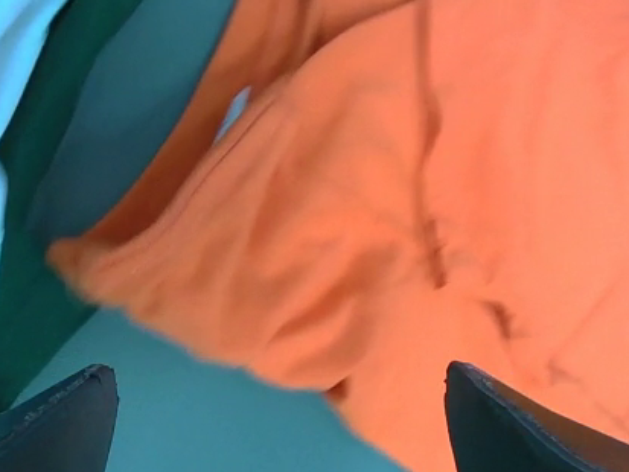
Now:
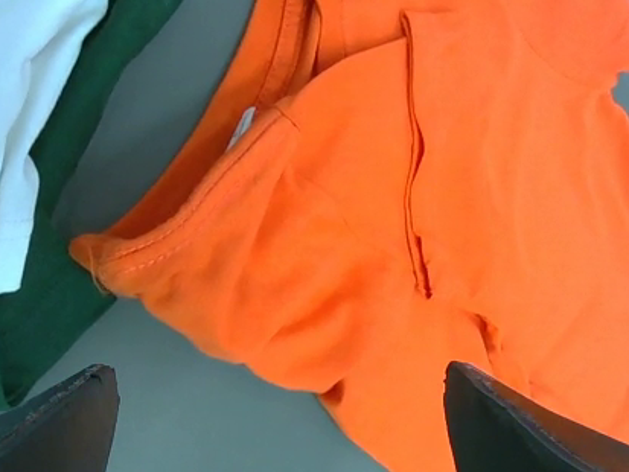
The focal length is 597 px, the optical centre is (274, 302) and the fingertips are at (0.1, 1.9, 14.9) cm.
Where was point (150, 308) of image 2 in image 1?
[135, 317]
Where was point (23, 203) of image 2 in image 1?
out of view
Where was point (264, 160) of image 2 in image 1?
[257, 152]
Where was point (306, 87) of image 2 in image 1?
[307, 62]
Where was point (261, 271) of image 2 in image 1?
[257, 270]
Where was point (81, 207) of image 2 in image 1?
[57, 210]
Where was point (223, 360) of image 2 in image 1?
[219, 364]
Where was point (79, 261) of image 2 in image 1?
[59, 268]
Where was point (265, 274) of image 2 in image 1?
[262, 273]
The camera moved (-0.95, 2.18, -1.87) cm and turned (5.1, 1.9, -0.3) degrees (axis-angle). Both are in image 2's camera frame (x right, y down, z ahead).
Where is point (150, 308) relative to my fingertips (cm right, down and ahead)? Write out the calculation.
Match in image 1: (135, 317)
Lens distortion: small
Corrected for the turn = (135, 317) rotated by (-5.1, -1.9, 0.3) degrees = (113, 370)
Parallax in y = 370 - 308 = 62 px
Pixels from centre = 370 - 302 = 68 px
Depth = (focal length × move down - pixels from centre × move ahead) / parallax = (597 × 2.18 - 68 × (-1.87)) / 62 = (1301.46 - (-127.16)) / 62 = 1428.62 / 62 = 23.0 cm
Right of the camera = (x - centre x) × depth / focal length = (150 - 274) × 23.0 / 597 = -4.8 cm
Down from the camera = (y - centre y) × depth / focal length = (308 - 302) × 23.0 / 597 = 0.2 cm
Offset = (right, down, depth) - fingertips = (-4.8, 0.2, 23.0) - (0.1, 1.9, 14.9) = (-4.9, -1.7, 8.1) cm
Would closing now pinch that exact spot? no
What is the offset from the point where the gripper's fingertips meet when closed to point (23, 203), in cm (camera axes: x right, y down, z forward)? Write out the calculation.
Match in image 1: out of view, so can't triangulate
Depth ≈ 20.0 cm
Right of the camera = (x - centre x) × depth / focal length = (23 - 274) × 20.0 / 597 = -8.4 cm
Down from the camera = (y - centre y) × depth / focal length = (203 - 302) × 20.0 / 597 = -3.3 cm
Offset = (right, down, depth) - fingertips = (-8.4, -3.3, 20.0) - (0.1, 1.9, 14.9) = (-8.5, -5.2, 5.1) cm
Would closing now pinch that exact spot? no
